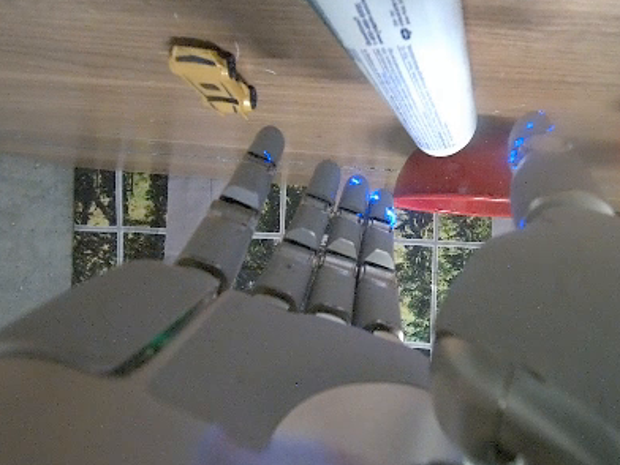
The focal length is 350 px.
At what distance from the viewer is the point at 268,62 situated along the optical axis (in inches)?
8.15

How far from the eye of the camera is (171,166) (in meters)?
0.723

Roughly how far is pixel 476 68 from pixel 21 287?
96.8 cm

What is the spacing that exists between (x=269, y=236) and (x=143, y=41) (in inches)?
23.75

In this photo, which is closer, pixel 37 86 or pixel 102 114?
pixel 37 86

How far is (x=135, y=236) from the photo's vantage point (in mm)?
906

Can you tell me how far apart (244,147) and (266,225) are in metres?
0.363

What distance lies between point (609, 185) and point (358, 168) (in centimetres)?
32.5

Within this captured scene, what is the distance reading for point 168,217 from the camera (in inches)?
34.44

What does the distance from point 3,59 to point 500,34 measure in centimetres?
30.5

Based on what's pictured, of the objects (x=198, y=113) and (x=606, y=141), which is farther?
(x=198, y=113)

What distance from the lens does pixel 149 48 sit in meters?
0.216

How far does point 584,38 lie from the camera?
0.128m

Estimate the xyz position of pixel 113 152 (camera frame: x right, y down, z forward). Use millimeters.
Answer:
(-296, -115, 627)

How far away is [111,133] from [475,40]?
1.445 feet

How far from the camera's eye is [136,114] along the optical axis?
0.367 metres

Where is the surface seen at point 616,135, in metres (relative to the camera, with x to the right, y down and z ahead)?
(0.223, -0.066, 0.220)

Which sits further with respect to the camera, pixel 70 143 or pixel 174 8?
pixel 70 143

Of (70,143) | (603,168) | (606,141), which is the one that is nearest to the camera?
(606,141)

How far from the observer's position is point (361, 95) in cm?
23.0

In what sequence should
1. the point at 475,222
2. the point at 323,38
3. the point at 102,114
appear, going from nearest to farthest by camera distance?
the point at 323,38 → the point at 102,114 → the point at 475,222

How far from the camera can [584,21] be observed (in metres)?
0.118

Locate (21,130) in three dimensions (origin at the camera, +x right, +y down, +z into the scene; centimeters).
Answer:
(-34.7, -11.7, 52.3)
